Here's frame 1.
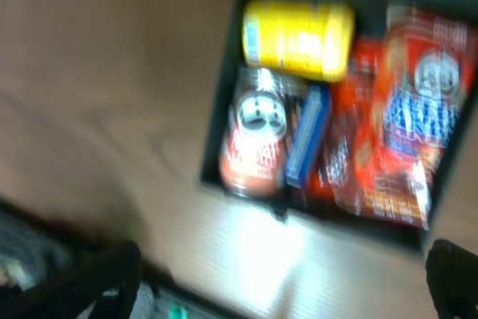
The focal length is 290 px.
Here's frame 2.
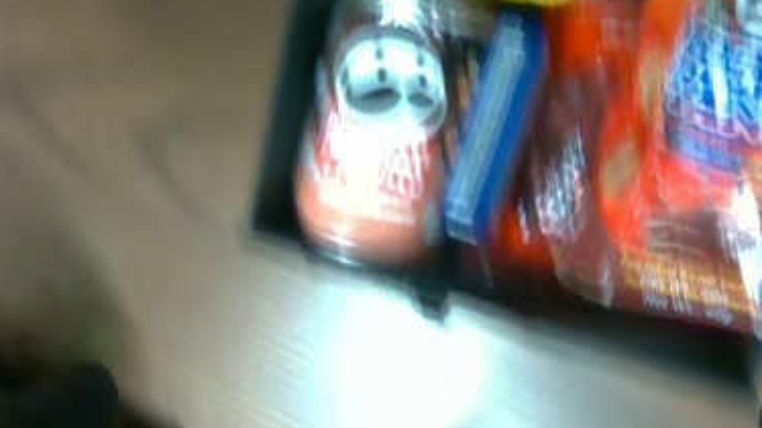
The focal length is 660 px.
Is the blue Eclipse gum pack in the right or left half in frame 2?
Right
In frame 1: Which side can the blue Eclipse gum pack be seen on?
Right
